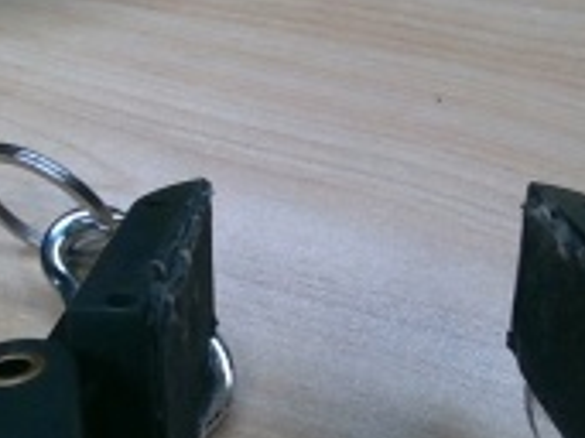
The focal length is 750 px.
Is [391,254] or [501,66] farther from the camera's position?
[501,66]

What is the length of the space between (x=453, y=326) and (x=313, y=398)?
0.028 metres

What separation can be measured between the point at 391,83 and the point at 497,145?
0.089 ft

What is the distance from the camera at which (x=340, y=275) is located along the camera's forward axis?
0.139 metres

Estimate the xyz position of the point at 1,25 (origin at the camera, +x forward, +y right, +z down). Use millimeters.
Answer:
(176, -69, -46)

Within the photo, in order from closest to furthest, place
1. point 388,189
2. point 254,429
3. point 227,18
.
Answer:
point 254,429, point 388,189, point 227,18

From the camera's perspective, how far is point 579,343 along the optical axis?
80mm

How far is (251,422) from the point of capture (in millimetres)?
124

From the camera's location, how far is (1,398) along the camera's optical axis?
65mm

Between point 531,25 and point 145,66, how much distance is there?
9.0cm

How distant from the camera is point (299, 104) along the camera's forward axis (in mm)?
162

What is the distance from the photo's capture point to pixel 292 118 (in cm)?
16.0

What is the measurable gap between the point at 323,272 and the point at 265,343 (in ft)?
0.059

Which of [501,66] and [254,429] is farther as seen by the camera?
[501,66]

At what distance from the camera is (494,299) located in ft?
0.445

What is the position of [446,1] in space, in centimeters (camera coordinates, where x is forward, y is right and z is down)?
(17.7, 3.7, -5.2)

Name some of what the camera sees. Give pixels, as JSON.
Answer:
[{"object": "key ring", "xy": [15, 186]}]

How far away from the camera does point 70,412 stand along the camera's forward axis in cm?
6.3
